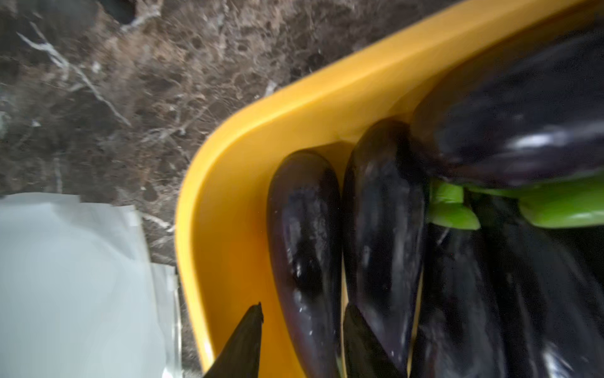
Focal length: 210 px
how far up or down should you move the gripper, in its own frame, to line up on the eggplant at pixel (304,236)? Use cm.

2.7 cm up

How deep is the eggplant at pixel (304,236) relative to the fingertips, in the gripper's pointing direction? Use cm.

approx. 1.8 cm

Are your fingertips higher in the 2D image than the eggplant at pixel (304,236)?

no

